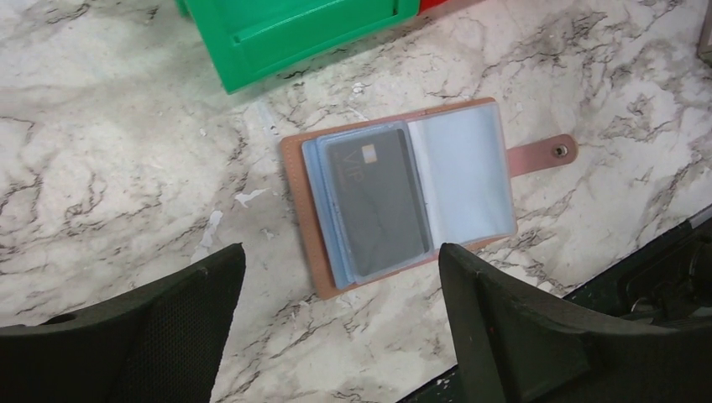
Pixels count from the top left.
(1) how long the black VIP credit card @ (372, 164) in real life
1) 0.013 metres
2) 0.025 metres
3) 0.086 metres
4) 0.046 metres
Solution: 3
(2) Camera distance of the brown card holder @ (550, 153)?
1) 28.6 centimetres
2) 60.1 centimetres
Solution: 1
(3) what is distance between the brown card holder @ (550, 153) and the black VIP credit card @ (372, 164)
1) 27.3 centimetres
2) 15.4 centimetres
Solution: 2
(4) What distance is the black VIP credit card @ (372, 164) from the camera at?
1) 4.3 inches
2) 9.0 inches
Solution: 2
